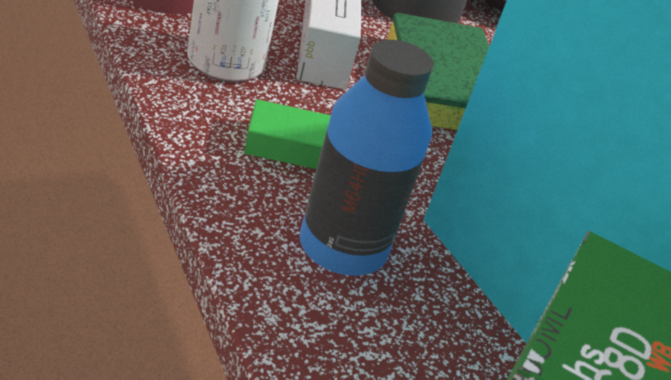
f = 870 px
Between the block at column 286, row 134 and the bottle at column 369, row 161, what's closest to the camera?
the bottle
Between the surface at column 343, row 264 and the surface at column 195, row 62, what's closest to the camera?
the surface at column 343, row 264
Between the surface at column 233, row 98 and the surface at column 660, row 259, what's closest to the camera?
the surface at column 660, row 259
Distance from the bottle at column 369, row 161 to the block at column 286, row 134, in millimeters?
112 millimeters
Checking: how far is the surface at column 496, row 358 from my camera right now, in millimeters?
439 millimeters
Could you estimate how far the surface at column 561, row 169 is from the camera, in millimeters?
409 millimeters
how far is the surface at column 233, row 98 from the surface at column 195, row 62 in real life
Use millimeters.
37 millimeters
